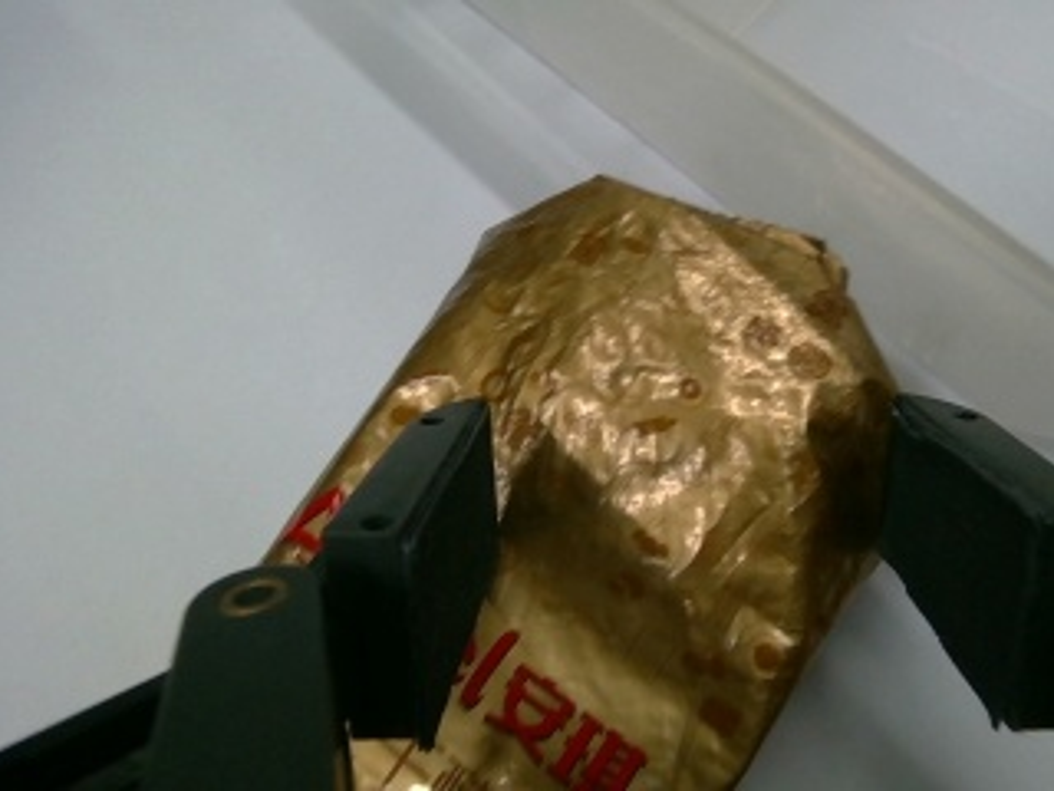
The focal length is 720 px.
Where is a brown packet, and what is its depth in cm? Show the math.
Pixel: (650, 327)
Opposite edges: (385, 387), (810, 652)
Span in the image = √((810 − 385)² + (652 − 387)²) = 501 px
Real span ≈ 7.5 cm
Depth = focal length × real span ÷ span in the image = 720 × 7.5 ÷ 501 = 10.8 cm
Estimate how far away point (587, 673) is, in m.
0.095
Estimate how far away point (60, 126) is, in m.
0.191
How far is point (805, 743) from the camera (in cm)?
11.3
